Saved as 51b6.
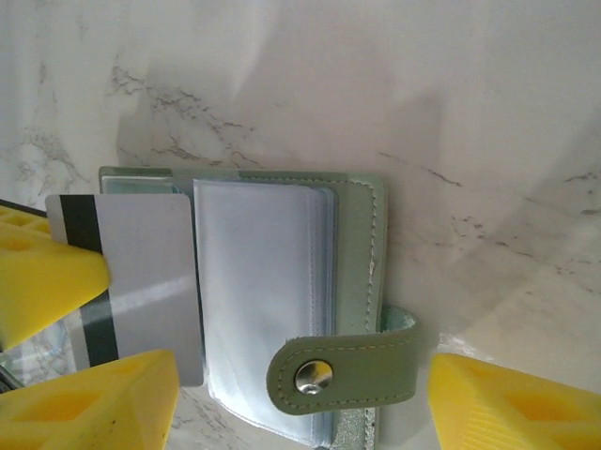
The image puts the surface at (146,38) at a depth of 0.162 m.
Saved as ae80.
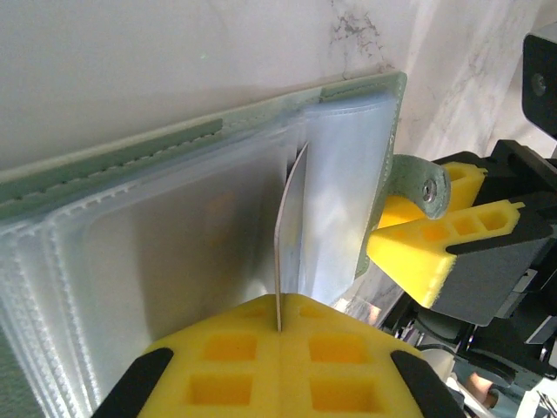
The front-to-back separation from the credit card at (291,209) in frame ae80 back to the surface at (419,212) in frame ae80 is 0.060 m.
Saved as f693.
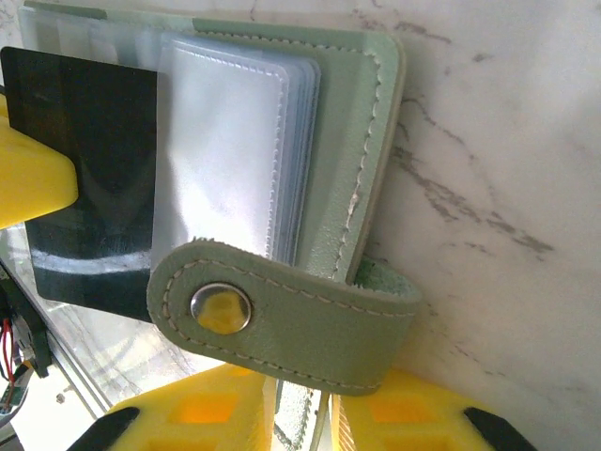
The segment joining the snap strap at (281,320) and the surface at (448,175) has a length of 0.037 m.
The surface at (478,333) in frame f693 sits 0.067 m from the camera.
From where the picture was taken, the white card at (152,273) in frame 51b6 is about 0.148 m away.
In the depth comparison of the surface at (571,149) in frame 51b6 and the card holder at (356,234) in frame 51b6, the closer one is the surface at (571,149) in frame 51b6.
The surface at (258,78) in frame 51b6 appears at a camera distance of 0.131 m.
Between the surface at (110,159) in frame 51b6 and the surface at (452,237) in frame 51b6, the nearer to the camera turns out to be the surface at (452,237) in frame 51b6.
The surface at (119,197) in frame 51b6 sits 0.139 m from the camera.
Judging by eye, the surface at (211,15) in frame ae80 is 0.066 m from the camera.
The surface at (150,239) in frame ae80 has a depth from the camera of 0.073 m.
